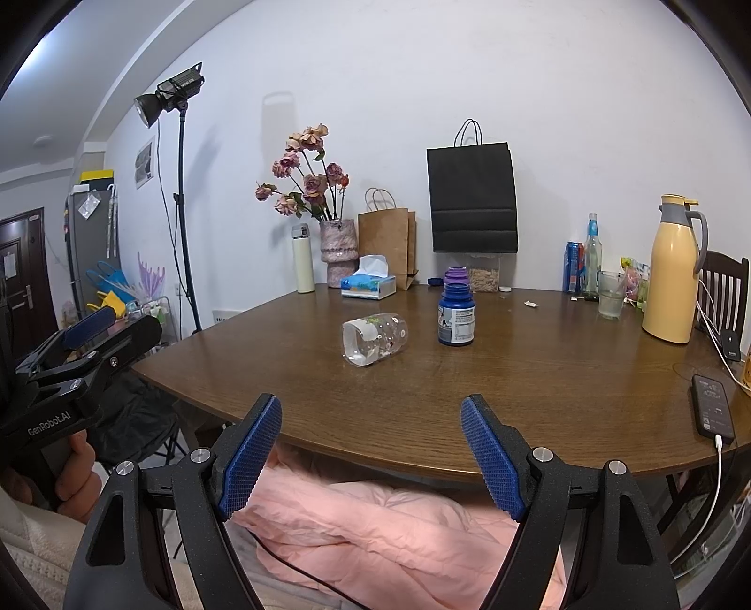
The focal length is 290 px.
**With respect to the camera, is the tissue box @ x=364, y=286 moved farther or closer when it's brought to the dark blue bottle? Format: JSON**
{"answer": "closer"}

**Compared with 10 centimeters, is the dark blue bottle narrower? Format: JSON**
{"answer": true}

